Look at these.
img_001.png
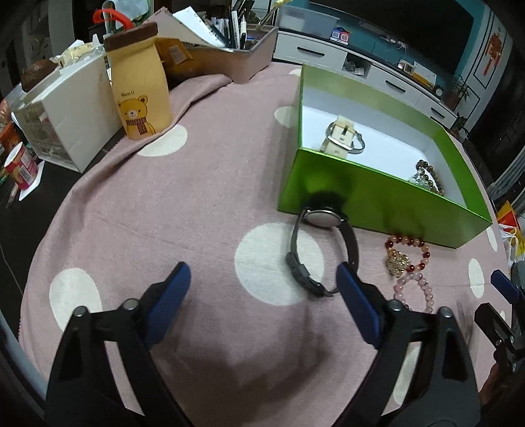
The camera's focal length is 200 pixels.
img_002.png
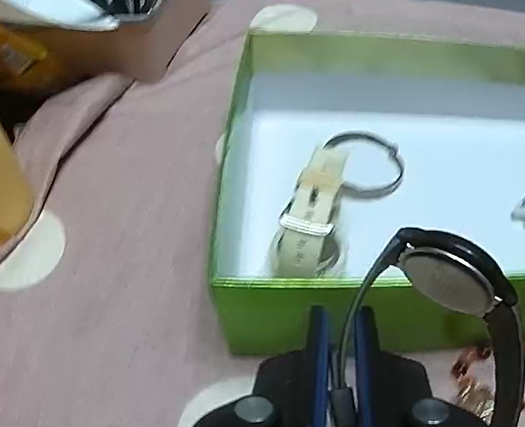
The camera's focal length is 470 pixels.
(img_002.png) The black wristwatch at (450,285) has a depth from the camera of 0.12 meters.
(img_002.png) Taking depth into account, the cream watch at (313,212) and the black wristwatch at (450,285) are 0.10 meters apart.
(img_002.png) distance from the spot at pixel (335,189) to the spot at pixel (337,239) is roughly 0.05 meters
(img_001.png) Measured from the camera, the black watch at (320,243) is 0.17 meters away.
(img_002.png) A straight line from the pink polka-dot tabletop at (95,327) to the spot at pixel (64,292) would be 0.03 meters long.
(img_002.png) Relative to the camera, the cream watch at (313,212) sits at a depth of 0.22 meters.
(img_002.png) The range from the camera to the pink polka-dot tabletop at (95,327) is 0.25 meters.
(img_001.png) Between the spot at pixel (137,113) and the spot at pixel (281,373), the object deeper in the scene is the spot at pixel (137,113).
